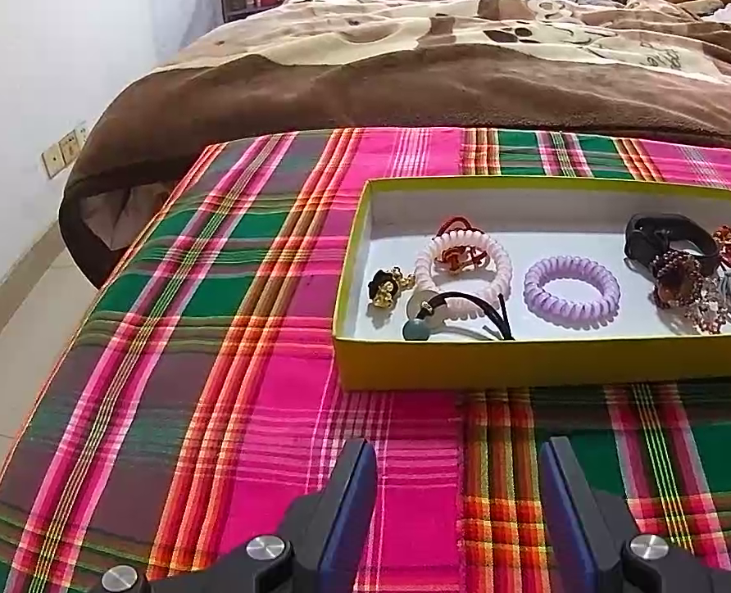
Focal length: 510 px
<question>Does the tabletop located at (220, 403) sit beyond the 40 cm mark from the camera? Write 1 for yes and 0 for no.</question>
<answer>0</answer>
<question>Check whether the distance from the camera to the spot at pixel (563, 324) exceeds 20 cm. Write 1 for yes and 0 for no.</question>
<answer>1</answer>
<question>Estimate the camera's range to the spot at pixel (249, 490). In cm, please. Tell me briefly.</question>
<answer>Looks like 19.9 cm.</answer>
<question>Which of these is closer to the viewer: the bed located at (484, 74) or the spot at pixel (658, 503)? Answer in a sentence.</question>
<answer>That's the spot at pixel (658, 503).</answer>
